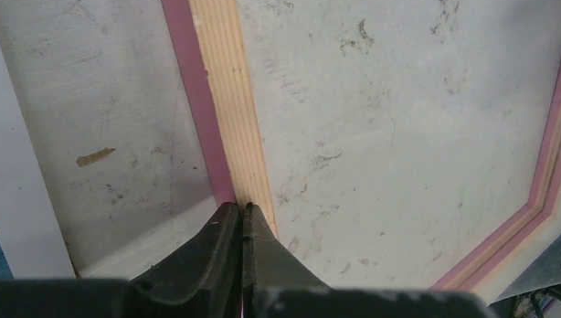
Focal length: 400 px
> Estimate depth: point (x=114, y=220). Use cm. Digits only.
13.7
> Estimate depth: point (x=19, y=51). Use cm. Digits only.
10.3
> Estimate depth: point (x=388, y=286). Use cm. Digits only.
28.7
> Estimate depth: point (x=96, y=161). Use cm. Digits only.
12.6
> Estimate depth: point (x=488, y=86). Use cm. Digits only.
27.3
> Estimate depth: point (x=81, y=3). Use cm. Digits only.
10.9
